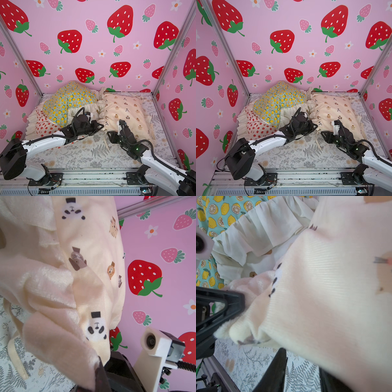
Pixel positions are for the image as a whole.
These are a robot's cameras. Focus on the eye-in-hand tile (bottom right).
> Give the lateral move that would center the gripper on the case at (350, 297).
2.8 centimetres to the right, approximately.
